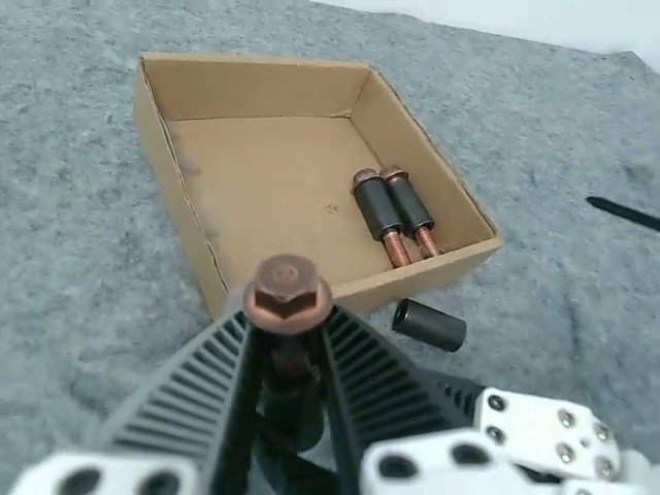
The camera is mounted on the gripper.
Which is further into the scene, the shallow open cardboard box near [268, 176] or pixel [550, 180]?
pixel [550, 180]

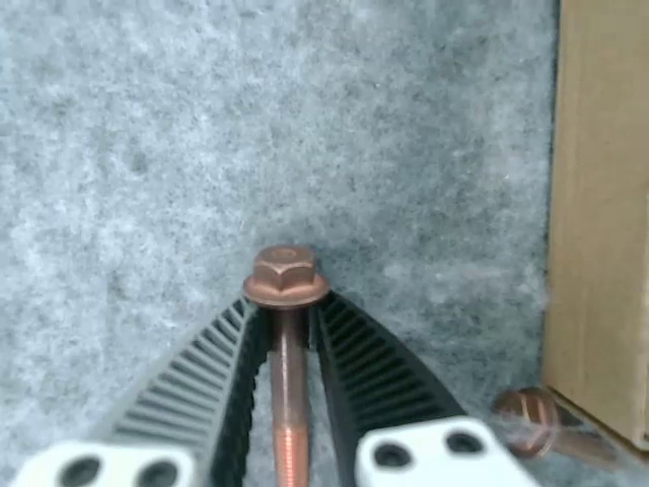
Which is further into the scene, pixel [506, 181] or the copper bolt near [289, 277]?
pixel [506, 181]

